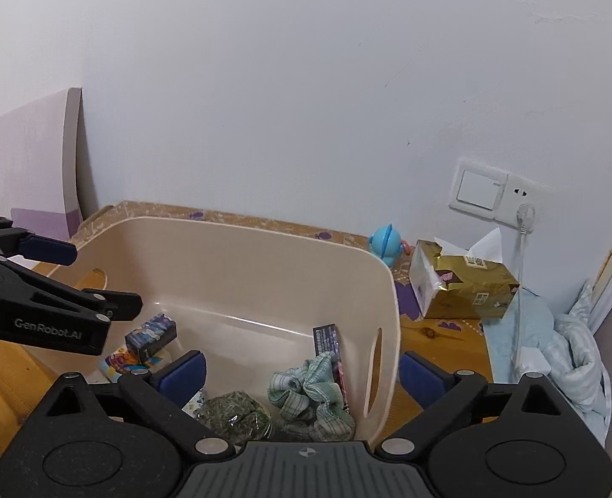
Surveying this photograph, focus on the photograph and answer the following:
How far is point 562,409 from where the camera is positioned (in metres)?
0.056

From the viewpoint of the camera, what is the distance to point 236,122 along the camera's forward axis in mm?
512

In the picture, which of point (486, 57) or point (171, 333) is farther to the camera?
point (486, 57)

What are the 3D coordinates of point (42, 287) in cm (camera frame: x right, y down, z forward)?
(-12.9, 1.5, 11.3)

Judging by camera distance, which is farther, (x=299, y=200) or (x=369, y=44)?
(x=299, y=200)

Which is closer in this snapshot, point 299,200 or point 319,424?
point 319,424

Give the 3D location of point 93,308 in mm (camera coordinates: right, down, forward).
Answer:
(-110, 28, 134)

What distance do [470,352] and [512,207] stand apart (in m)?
0.277

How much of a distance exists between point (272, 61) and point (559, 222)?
569 mm

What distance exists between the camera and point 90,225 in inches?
21.43

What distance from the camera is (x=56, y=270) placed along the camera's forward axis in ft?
0.754

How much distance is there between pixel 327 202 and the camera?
21.52 inches

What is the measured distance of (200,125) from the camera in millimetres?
528

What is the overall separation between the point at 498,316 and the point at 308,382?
31.4 cm

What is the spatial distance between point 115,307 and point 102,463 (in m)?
0.136

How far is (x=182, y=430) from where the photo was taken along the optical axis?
5.8 cm

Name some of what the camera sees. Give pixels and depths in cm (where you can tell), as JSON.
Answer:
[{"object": "blue toy", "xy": [386, 242], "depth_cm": 43.7}, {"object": "checked cloth", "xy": [310, 401], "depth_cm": 23.3}, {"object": "dark box", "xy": [329, 344]}, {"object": "gold tissue box", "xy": [466, 289], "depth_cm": 35.3}, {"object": "counter", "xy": [437, 335], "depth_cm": 36.0}]

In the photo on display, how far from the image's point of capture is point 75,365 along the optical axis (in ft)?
0.773
